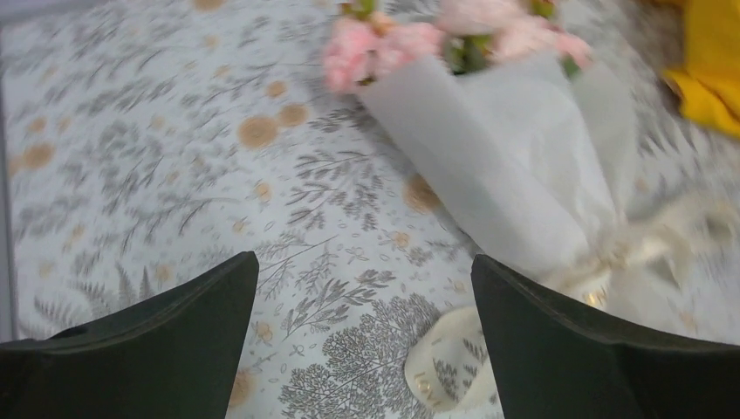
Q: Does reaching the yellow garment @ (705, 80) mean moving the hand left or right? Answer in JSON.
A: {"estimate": "right"}
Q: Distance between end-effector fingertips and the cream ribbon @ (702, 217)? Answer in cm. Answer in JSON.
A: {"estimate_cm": 38.4}
